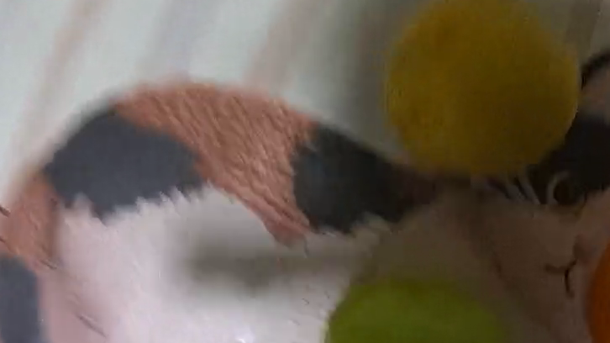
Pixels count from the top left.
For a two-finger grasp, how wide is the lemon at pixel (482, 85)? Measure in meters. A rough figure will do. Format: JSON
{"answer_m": 0.05}
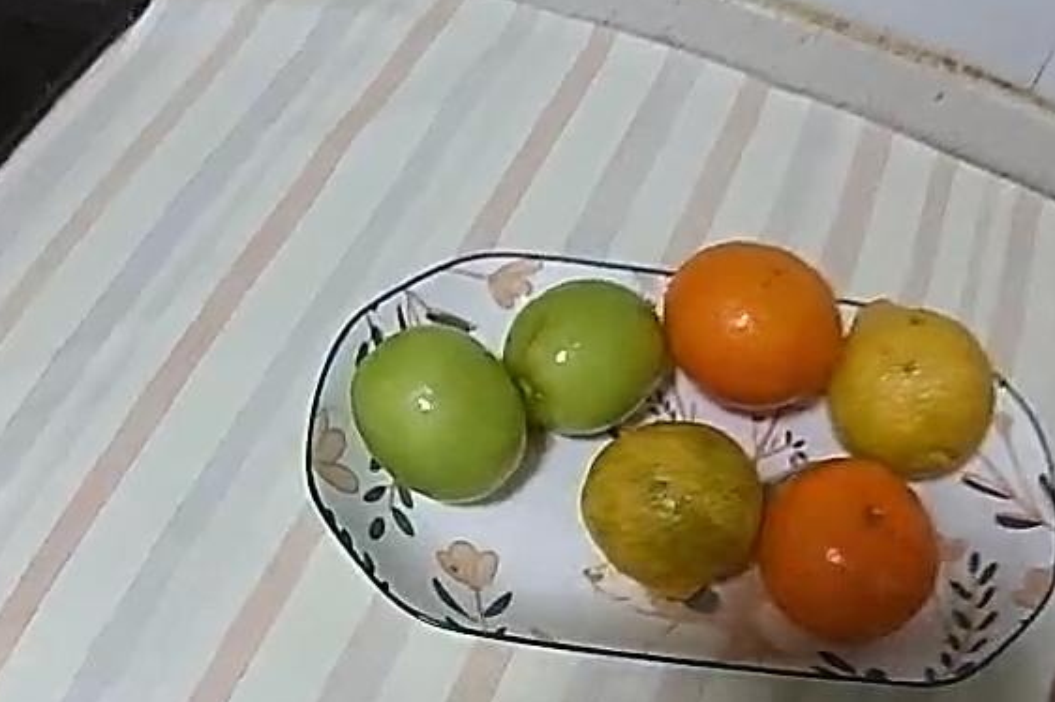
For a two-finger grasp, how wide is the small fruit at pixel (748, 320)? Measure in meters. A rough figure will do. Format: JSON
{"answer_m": 0.06}
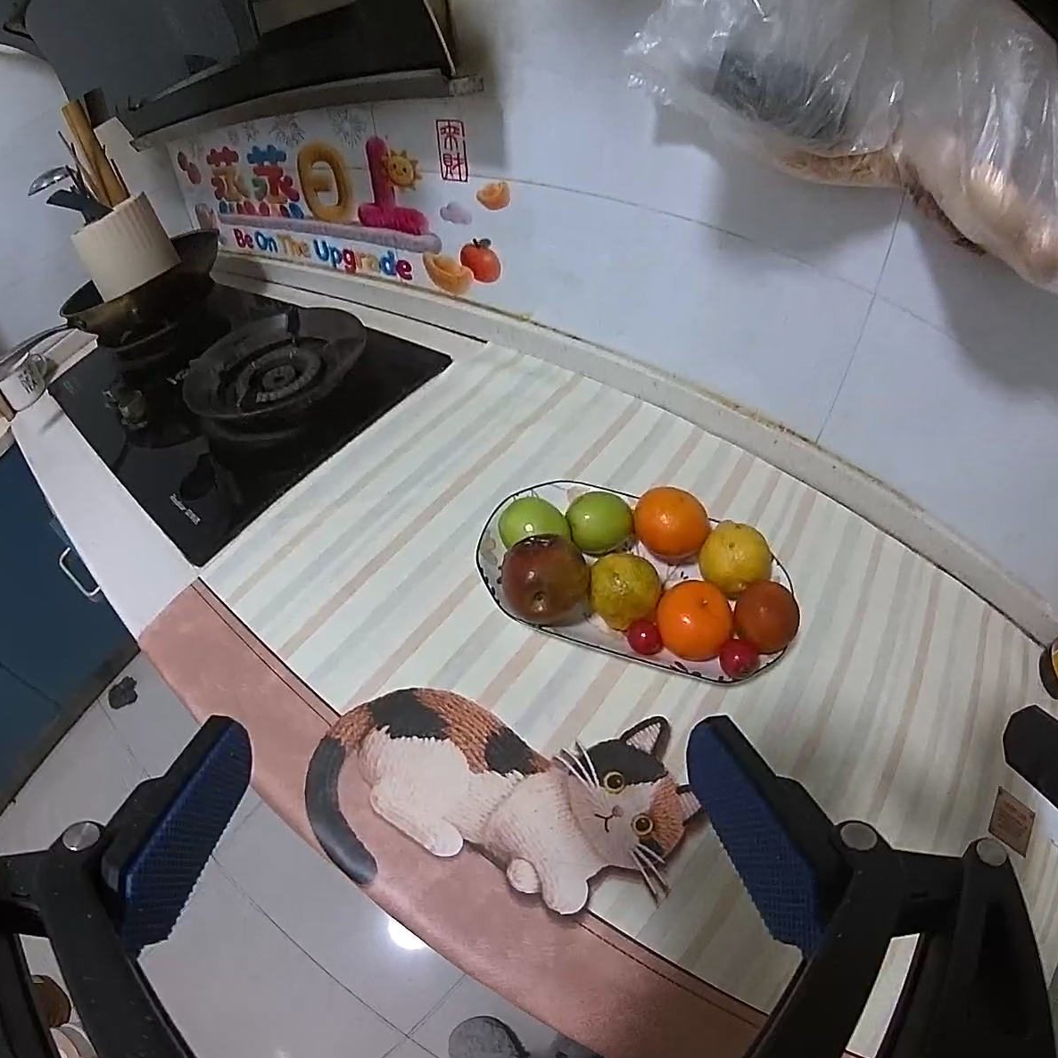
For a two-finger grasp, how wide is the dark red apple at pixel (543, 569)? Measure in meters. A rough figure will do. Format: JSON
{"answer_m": 0.06}
